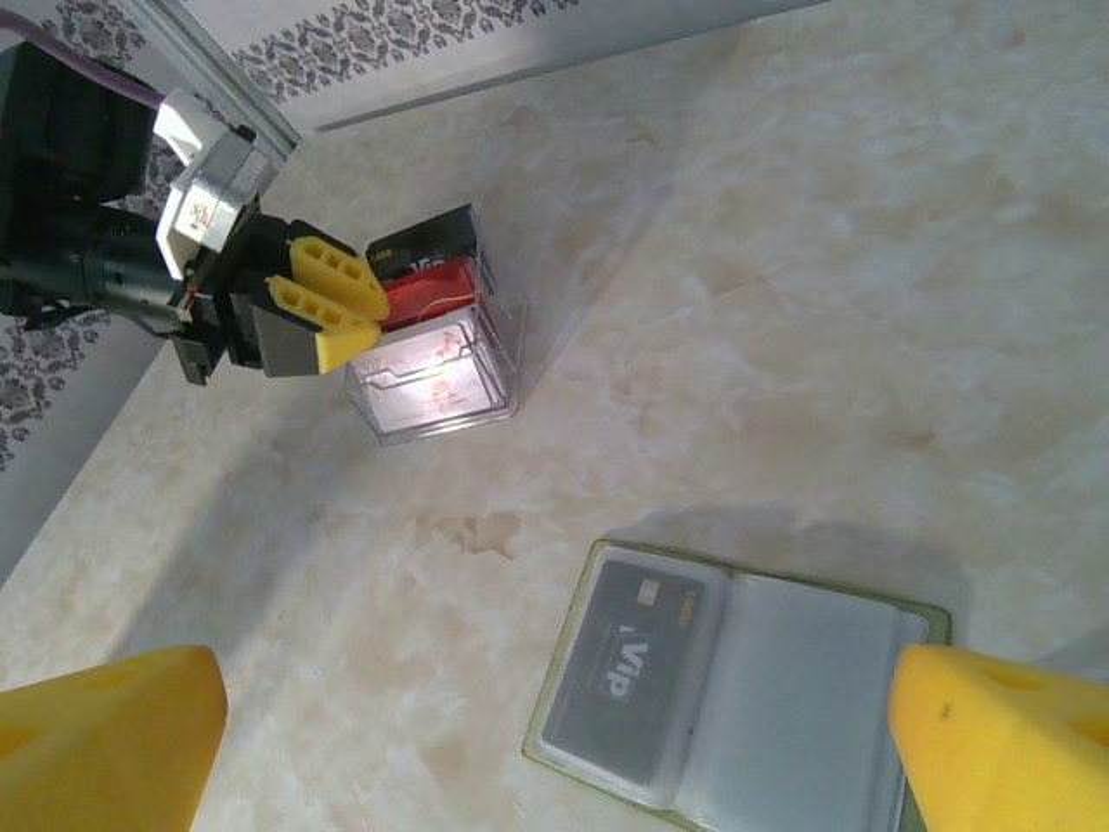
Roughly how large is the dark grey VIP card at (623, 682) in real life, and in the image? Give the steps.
Real size ≈ 8.5 cm
Endpoints: (595, 763), (662, 572)
Size in pixels = √((662 − 595)² + (763 − 572)²) = 202 px
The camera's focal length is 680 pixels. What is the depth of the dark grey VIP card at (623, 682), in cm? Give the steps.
Depth = focal length × real size / size in pixels = 680 × 8.5 / 202 = 28.6 cm
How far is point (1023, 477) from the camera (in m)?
0.27
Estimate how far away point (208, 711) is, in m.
0.09
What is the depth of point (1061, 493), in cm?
25.8
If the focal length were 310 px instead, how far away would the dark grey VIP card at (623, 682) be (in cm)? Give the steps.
Depth = focal length × real size / size in pixels = 310 × 8.5 / 202 = 13.0 cm
